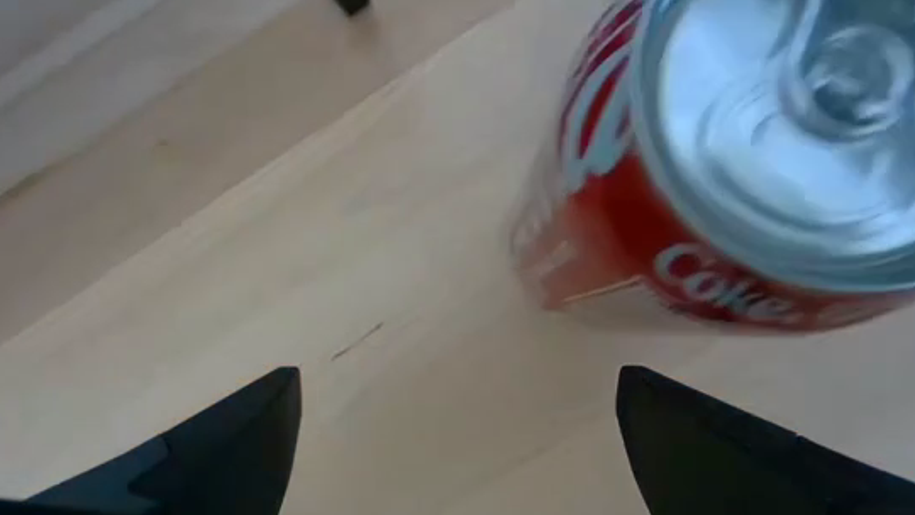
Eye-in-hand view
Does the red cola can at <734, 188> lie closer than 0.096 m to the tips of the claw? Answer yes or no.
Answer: yes
